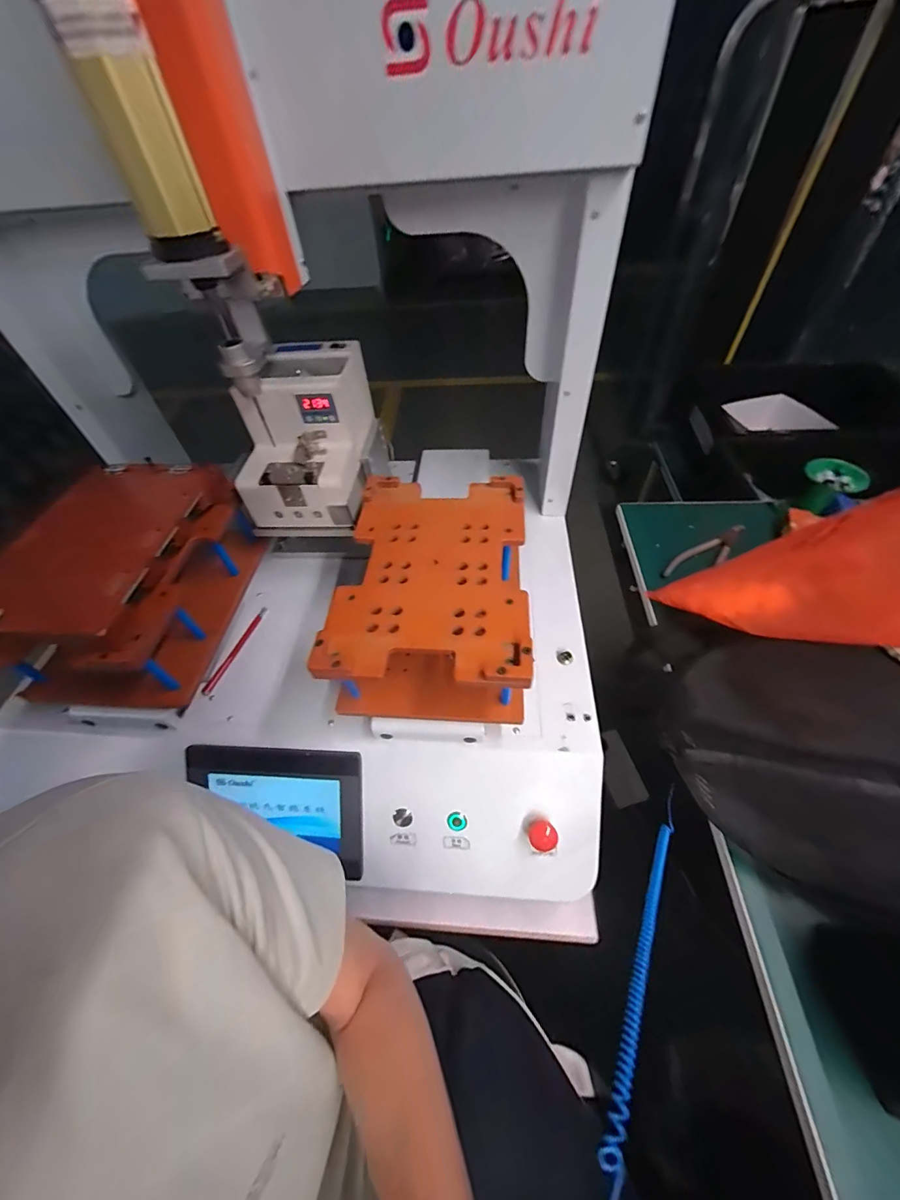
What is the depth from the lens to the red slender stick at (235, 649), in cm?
54.0
